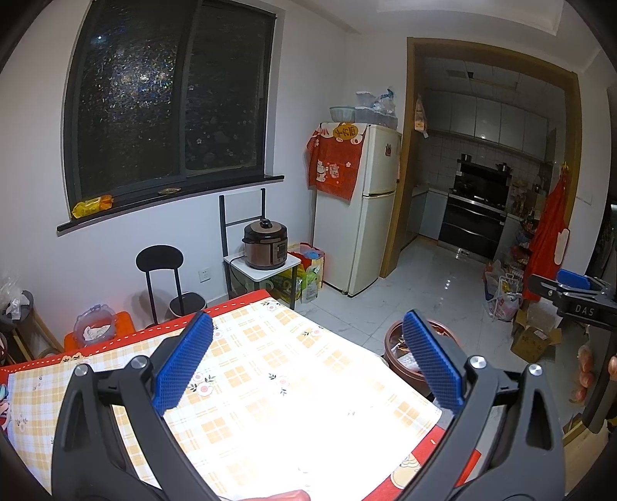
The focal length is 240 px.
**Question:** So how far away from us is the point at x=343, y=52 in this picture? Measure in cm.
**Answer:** 168.5

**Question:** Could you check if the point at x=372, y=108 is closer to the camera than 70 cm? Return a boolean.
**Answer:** false

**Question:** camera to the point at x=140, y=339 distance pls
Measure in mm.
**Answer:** 491

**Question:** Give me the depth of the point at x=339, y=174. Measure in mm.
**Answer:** 1666

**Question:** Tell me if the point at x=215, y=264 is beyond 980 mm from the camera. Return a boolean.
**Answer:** true

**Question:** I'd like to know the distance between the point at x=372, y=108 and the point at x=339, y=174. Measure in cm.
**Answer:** 55.2

